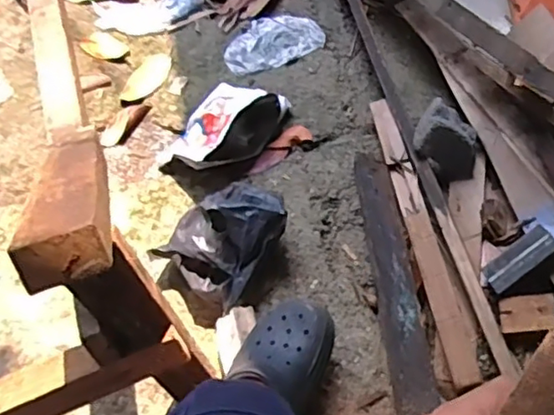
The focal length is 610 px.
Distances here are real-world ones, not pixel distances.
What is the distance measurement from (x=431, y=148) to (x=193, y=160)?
0.421 m

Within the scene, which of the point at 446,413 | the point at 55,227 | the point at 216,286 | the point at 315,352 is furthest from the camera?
the point at 216,286

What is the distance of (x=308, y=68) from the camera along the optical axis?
1294mm

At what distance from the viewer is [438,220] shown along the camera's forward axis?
38.17 inches

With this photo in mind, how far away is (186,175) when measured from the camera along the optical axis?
1.166m

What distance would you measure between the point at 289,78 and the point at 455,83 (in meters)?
0.352

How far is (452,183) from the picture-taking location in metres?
1.050

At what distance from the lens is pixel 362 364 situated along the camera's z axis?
0.908 meters

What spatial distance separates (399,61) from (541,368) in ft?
3.527

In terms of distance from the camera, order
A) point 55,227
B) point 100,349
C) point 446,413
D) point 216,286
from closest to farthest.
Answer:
point 446,413, point 55,227, point 100,349, point 216,286

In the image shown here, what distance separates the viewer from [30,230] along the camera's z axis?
0.490 metres

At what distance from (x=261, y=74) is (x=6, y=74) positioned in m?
0.536

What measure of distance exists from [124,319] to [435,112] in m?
0.615

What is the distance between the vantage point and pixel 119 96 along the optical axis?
4.392 feet

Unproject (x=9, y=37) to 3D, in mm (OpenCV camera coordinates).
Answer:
(-577, -376, 1473)

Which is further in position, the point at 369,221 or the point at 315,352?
the point at 369,221

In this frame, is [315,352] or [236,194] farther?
[236,194]

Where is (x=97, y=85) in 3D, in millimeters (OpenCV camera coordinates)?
(-362, -253, 1353)

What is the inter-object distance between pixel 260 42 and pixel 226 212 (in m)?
0.537

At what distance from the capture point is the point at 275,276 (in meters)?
1.023

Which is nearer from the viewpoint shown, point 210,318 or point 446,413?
point 446,413

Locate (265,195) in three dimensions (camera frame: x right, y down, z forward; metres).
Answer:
(-0.014, -0.018, 0.977)

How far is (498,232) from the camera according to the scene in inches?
37.85
